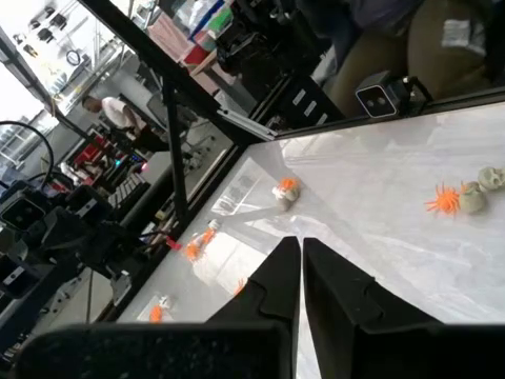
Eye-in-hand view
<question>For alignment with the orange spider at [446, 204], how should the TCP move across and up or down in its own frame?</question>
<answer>13.1 centimetres right, then 4.7 centimetres down.</answer>
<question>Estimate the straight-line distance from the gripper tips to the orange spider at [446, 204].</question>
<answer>Approx. 20.9 centimetres.</answer>
